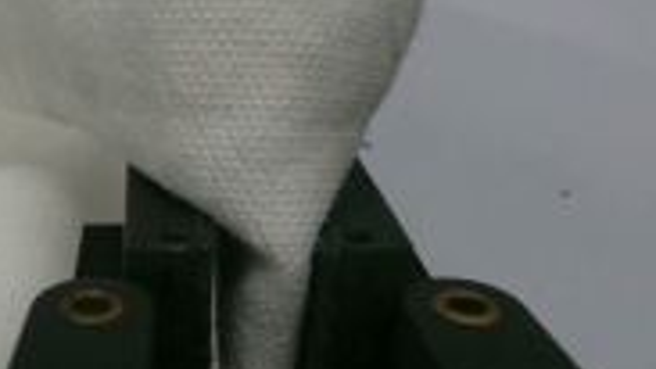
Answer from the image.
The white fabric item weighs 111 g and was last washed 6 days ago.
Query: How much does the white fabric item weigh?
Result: 111 g
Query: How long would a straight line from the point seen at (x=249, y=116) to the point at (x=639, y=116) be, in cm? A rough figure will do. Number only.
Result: 20
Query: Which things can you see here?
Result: A white textured fabric item, black gripper jaws with brass-coloured rings, a pale surface and another whitish object at the left edge.
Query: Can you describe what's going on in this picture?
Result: A black gripper is pinching a piece of white woven-looking fabric above a plain, pale surface.
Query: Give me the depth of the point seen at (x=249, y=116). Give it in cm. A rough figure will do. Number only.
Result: 8
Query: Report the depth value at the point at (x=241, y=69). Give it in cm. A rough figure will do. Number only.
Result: 8
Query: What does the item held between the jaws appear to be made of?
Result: It looks like a woven textile.
